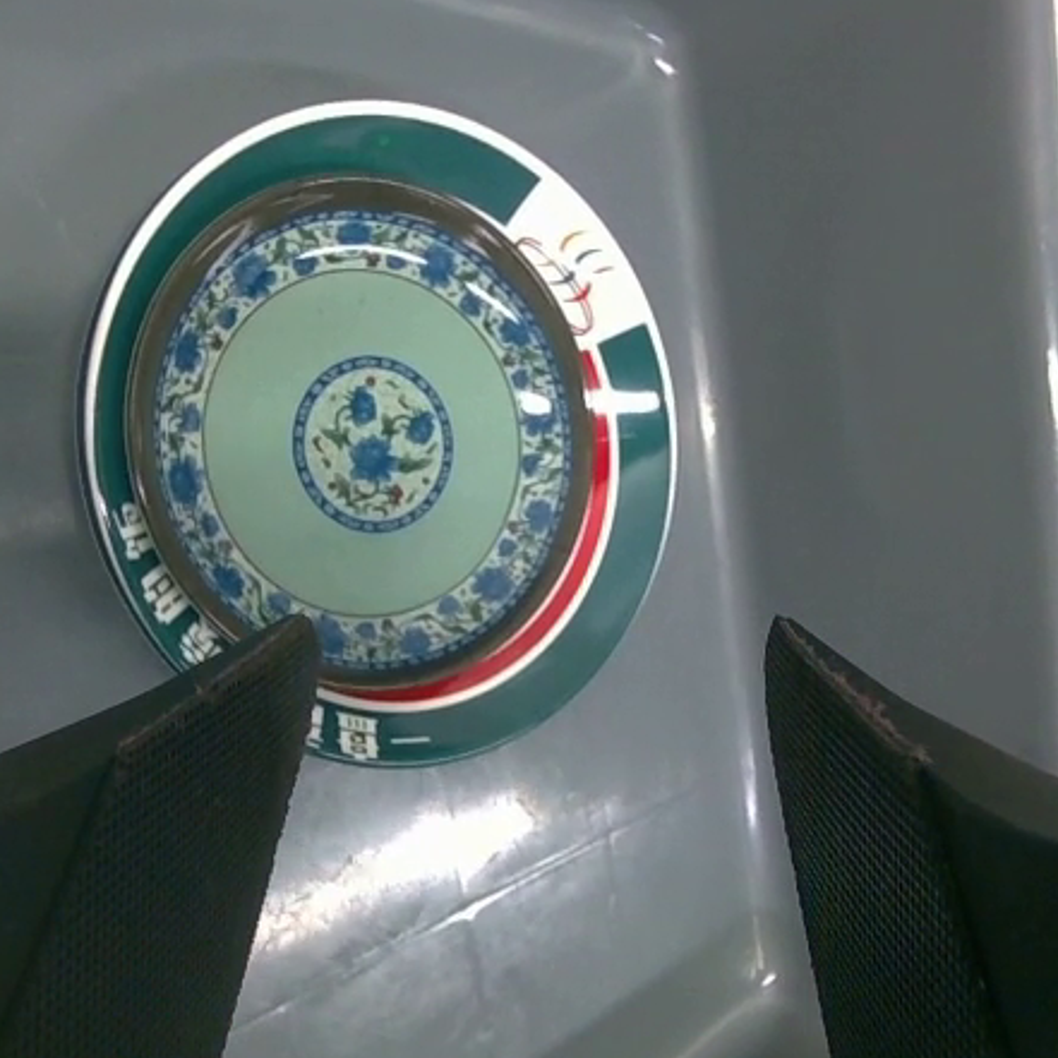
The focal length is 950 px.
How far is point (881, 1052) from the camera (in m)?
0.09
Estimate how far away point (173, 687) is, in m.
0.11
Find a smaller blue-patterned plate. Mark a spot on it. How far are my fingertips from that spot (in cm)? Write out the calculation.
Where the fingertips would meet: at (534, 632), depth ≈ 14.9 cm
Smaller blue-patterned plate: at (358, 411), depth ≈ 28.6 cm
Ahead = object depth - fingertip depth = 28.6 - 14.9 = 13.7 cm
Right of the fingertips ≈ -5.9 cm
Down from the fingertips ≈ -5.2 cm
Total distance = sqrt(ahead^2 + right^2 + down^2) = sqrt(13.7^2 + (-5.9)^2 + (-5.2)^2) = 15.8 cm
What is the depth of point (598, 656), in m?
0.33
